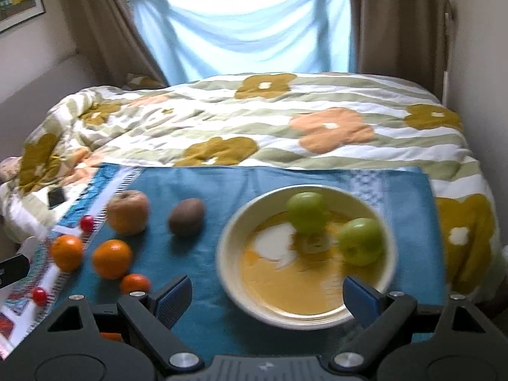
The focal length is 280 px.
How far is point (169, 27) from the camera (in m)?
1.36
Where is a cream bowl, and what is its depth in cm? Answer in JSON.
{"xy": [387, 282], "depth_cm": 25.4}
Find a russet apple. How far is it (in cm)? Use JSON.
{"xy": [128, 216], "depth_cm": 36.2}
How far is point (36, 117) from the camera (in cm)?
106.0
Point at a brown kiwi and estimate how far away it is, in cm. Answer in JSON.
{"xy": [186, 222], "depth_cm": 36.3}
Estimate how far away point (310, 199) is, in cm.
32.5
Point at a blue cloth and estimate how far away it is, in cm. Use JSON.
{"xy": [194, 327], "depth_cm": 28.2}
